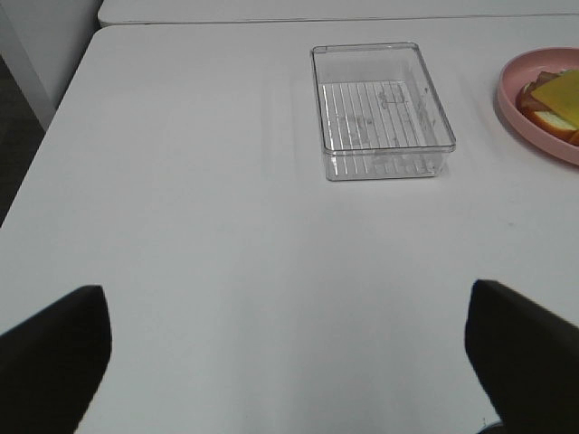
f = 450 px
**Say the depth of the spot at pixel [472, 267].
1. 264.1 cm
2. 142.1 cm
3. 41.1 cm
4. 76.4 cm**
3.

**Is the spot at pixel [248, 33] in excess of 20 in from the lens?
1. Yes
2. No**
1.

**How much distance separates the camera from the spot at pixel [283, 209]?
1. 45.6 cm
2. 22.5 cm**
1.

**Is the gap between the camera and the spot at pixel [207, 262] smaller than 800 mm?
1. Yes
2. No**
1.

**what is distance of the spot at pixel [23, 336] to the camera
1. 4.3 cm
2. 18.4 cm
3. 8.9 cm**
3.

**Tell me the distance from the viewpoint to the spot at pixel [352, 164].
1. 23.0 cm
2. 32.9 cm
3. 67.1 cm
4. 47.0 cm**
4.

